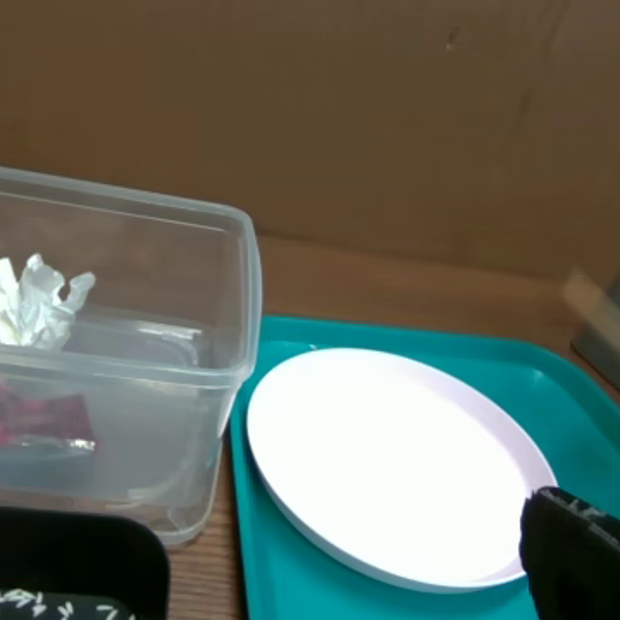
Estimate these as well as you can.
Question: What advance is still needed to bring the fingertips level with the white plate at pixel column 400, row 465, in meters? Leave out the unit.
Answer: 0.191

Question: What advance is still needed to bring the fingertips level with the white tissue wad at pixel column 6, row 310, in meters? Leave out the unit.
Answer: 0.222

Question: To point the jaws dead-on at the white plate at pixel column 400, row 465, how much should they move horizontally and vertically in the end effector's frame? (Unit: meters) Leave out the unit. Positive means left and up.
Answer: (-0.086, -0.159)

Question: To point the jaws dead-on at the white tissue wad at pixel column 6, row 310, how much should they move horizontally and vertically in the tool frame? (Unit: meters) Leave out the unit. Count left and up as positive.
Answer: (0.148, -0.071)

